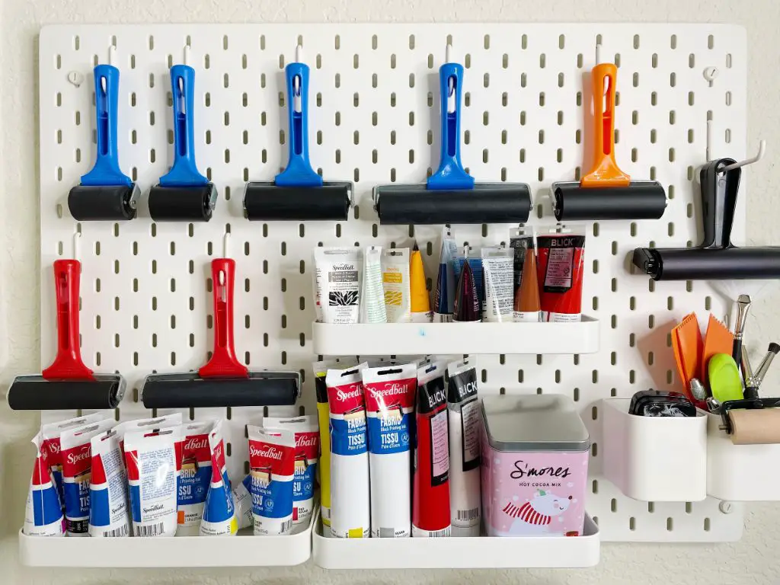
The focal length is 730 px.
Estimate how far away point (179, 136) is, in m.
0.771
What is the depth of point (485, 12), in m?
0.794
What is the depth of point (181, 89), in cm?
76.4
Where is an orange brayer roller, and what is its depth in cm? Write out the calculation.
Location: (605, 169)
Opposite edges: (600, 63), (610, 218)
Size in the image = √((610 - 600)² + (218 - 63)²) = 155 px
Real size ≈ 16.1 cm
Depth = focal length · real size / size in the image = 730 · 16.1 / 155 = 75.8 cm
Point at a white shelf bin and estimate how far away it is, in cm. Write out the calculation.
Location: (457, 337)
Opposite edges: (314, 339), (597, 337)
Size in the image = √((597 - 314)² + (339 - 337)²) = 283 px
Real size ≈ 27.6 cm
Depth = focal length · real size / size in the image = 730 · 27.6 / 283 = 71.2 cm
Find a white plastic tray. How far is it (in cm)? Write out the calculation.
Location: (168, 551)
Opposite edges: (19, 554), (309, 549)
Size in the image = √((309 - 19)² + (554 - 549)²) = 290 px
Real size ≈ 28.6 cm
Depth = focal length · real size / size in the image = 730 · 28.6 / 290 = 72.0 cm
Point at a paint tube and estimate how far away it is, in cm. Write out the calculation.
Location: (463, 447)
Opposite edges: (461, 362), (465, 533)
Size in the image = √((465 - 461)² + (533 - 362)²) = 171 px
Real size ≈ 17.3 cm
Depth = focal length · real size / size in the image = 730 · 17.3 / 171 = 73.9 cm
